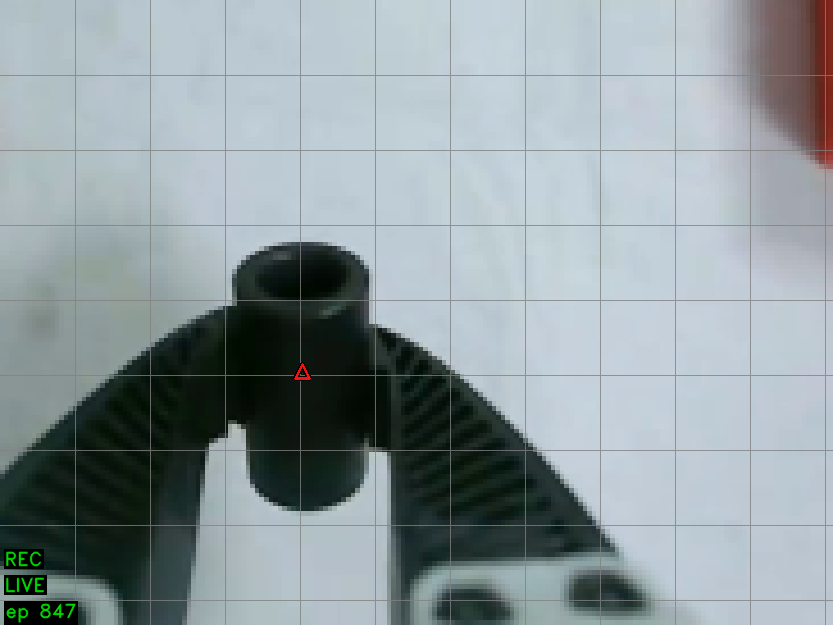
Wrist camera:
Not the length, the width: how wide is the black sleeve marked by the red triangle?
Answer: 2.1 cm
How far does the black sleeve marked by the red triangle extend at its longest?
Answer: 4.2 cm
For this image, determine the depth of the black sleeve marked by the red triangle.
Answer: 11.8 cm
